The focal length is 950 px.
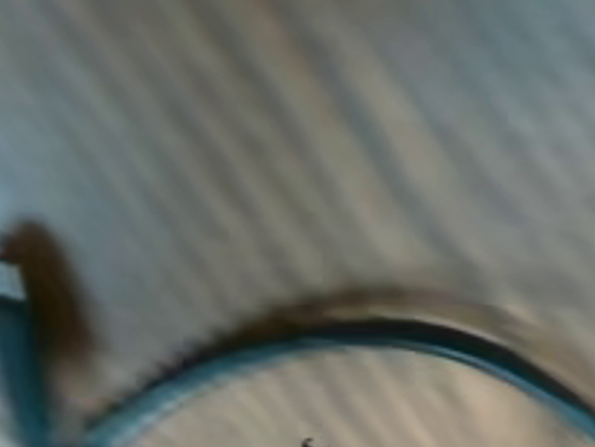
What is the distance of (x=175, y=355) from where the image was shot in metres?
0.16

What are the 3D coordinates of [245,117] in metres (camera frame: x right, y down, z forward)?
(-0.008, -0.016, 0.140)

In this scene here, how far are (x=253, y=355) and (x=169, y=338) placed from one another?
0.01 m

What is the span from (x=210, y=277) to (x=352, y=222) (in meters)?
0.02

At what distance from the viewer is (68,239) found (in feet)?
0.48

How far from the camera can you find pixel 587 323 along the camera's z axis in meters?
0.16

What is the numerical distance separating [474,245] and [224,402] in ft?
0.16

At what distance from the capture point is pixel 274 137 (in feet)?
0.46

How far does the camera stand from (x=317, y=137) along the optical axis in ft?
0.47

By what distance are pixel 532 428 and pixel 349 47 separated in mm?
77

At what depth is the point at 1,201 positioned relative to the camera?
0.14 meters

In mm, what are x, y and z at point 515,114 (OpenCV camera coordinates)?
(33, -17, 141)

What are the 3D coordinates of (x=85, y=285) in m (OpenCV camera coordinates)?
(-0.033, 0.010, 0.151)

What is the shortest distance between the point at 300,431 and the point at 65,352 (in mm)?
42

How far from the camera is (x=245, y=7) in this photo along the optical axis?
13.2 cm

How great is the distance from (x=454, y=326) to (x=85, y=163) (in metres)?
0.07

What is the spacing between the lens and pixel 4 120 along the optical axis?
0.14 meters

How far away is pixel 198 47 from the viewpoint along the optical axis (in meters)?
0.14
